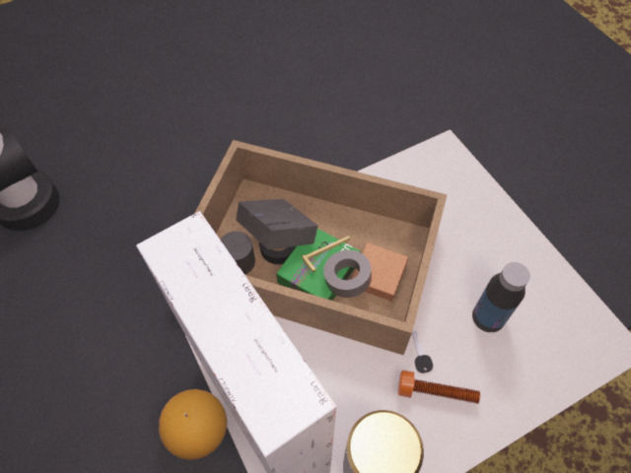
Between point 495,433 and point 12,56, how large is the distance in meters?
0.97

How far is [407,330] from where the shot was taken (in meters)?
0.64

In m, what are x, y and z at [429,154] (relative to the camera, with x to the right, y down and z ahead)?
(0.174, -0.126, 0.866)

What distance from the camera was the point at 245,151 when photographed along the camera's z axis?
2.563 ft

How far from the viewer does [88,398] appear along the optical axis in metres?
0.68

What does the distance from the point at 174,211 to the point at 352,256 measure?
279 millimetres

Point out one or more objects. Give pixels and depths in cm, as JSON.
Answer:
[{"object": "hex key", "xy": [320, 251], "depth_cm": 73.8}]

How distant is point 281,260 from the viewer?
29.78 inches

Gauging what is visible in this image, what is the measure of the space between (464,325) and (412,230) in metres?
0.15

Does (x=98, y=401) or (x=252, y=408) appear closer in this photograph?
(x=252, y=408)

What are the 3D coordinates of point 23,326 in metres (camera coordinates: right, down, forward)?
(-0.375, 0.116, 0.728)

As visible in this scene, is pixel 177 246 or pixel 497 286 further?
pixel 497 286

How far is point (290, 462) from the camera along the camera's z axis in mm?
435

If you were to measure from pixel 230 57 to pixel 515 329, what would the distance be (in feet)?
2.11

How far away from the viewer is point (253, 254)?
2.463 feet

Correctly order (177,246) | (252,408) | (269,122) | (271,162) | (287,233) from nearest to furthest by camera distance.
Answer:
(252,408) < (177,246) < (287,233) < (271,162) < (269,122)

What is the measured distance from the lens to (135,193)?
83.5 cm

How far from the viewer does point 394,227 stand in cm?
79.5
